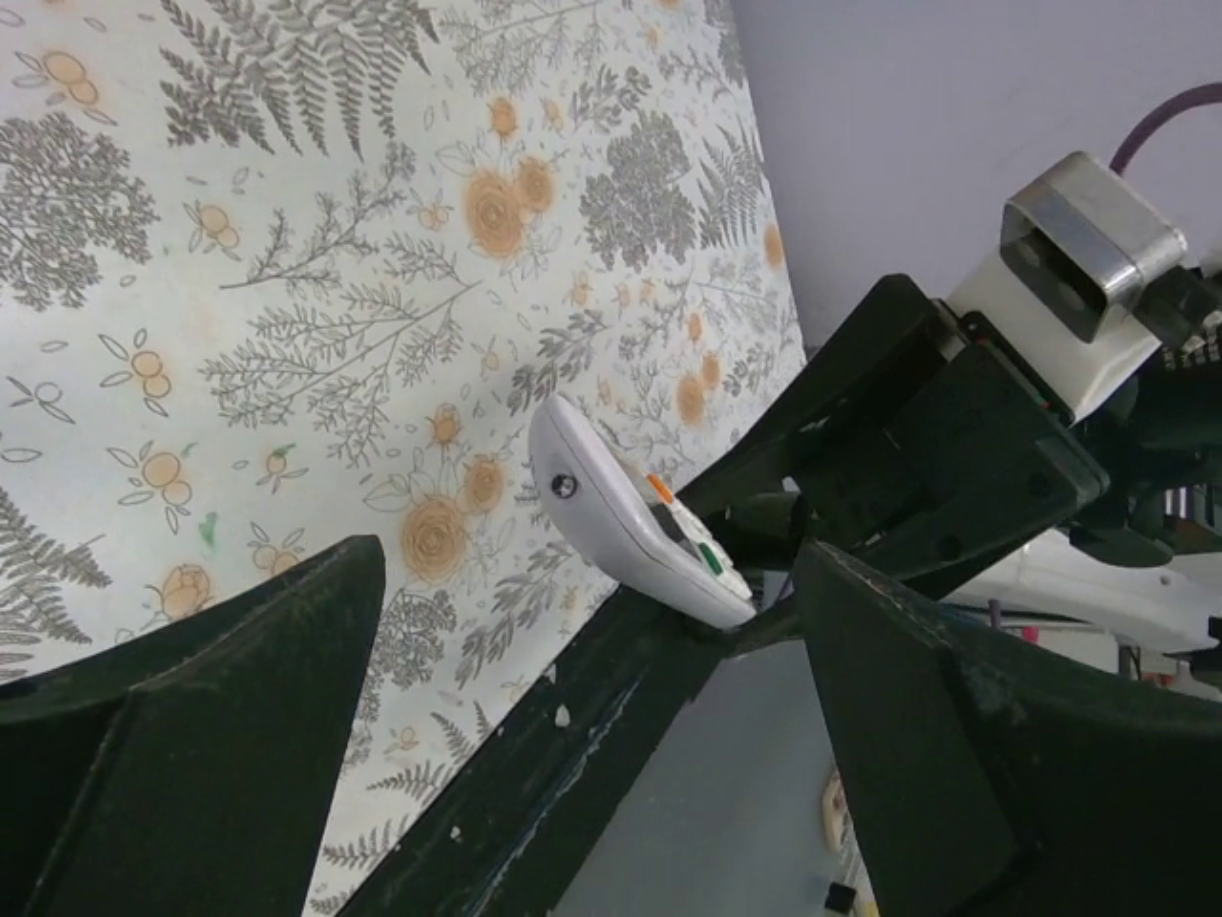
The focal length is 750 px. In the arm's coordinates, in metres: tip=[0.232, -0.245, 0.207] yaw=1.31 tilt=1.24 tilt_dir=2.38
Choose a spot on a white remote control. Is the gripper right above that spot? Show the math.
White remote control: pixel (617, 514)
Where the gripper would land: (155, 548)
Gap right in the picture ≈ 0.010 m
Gap up in the picture ≈ 0.009 m
Picture right, in the arm's axes = (cos(yaw), sin(yaw)) = (cos(1.31), sin(1.31)) = (0.258, 0.966)
Picture up, in the arm's axes = (-sin(yaw), cos(yaw)) = (-0.966, 0.258)
Move = gap right × picture right + gap up × picture up = 0.010 × (0.258, 0.966) + 0.009 × (-0.966, 0.258) = (-0.006, 0.012) m
Goal = tip + move = (0.232, -0.245) + (-0.006, 0.012) = (0.226, -0.233) m
Length of the move = √((-0.006)² + 0.012²) = 0.013 m
Lined up (within 0.02 m)? 0.013 < 0.02, so yes
